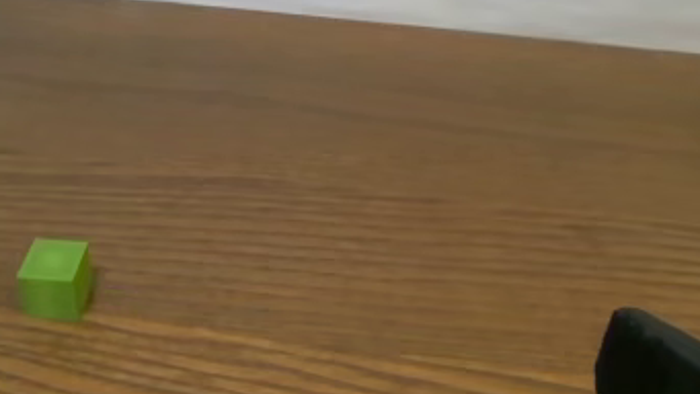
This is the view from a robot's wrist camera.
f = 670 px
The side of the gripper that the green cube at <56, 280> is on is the left.
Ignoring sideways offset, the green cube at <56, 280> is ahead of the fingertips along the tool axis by 14.4 cm.
